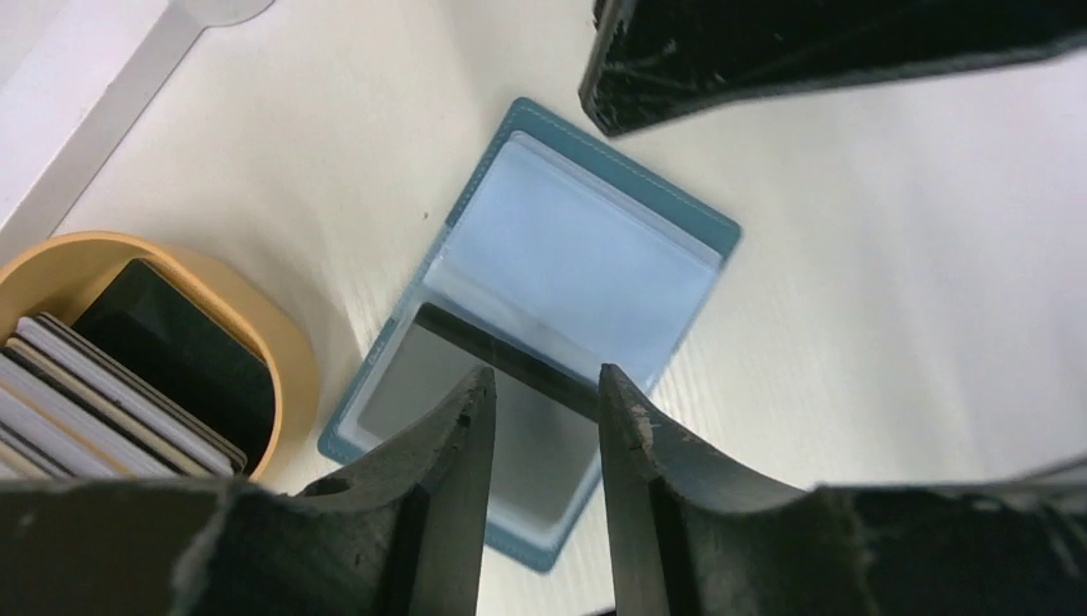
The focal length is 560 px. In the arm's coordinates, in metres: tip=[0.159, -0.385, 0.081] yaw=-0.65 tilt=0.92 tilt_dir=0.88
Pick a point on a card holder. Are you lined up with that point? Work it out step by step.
Card holder: at (568, 275)
Spot straight below the gripper: (537, 364)
Gap right in the image ≈ 0.012 m
Gap up in the image ≈ 0.033 m
Image right, in the arm's axes = (cos(yaw), sin(yaw)) = (cos(-0.65), sin(-0.65)) = (0.796, -0.605)
Image up, in the arm's axes = (-sin(yaw), cos(yaw)) = (0.605, 0.796)
Move = gap right × image right + gap up × image up = 0.012 × (0.796, -0.605) + 0.033 × (0.605, 0.796) = (0.030, 0.019) m
Goal = tip + move = (0.159, -0.385) + (0.030, 0.019) = (0.189, -0.366) m
Distance to move = √(0.030² + 0.019²) = 0.036 m
Lined up (within 0.02 m)? 0.036 ≥ 0.02, so no
